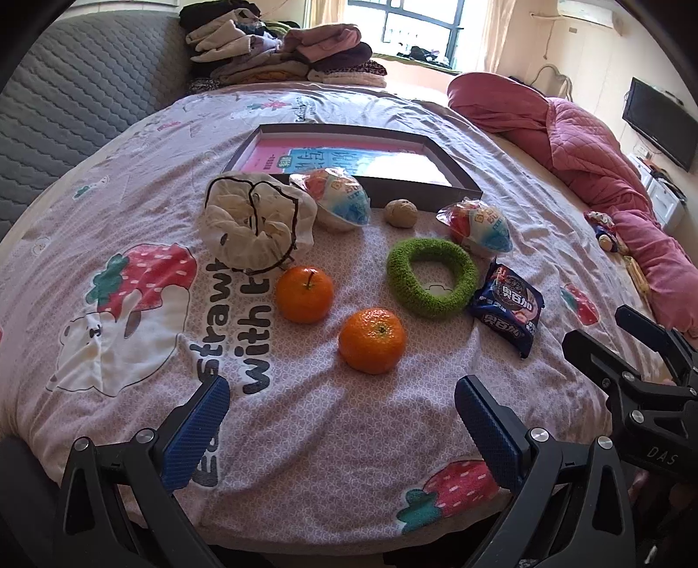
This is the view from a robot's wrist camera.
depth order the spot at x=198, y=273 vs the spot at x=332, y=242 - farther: The spot at x=332, y=242
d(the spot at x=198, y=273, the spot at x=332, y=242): 4.5 inches
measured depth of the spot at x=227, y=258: 6.9 inches
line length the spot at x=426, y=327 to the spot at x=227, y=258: 5.9 inches
